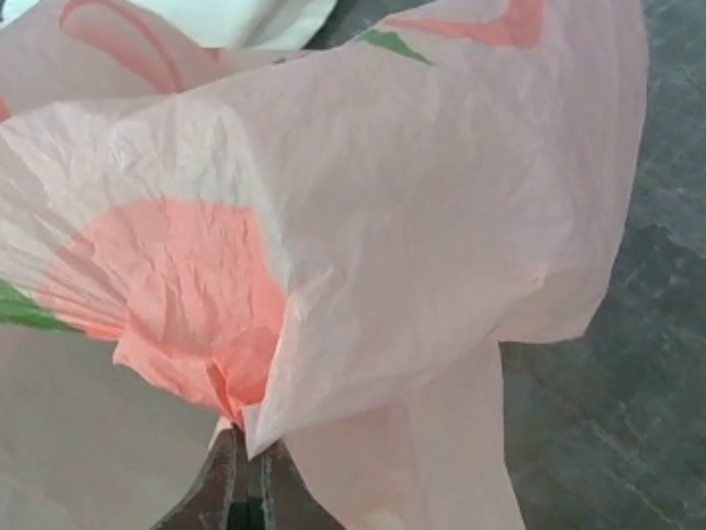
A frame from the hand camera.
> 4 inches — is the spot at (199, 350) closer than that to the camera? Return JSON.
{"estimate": false}
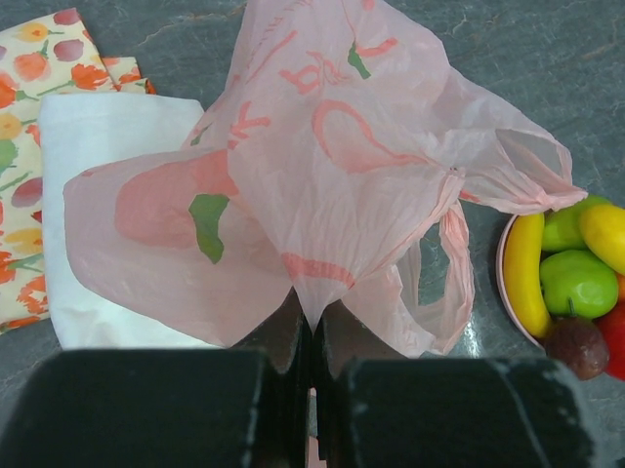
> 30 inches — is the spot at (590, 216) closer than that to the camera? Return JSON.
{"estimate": true}
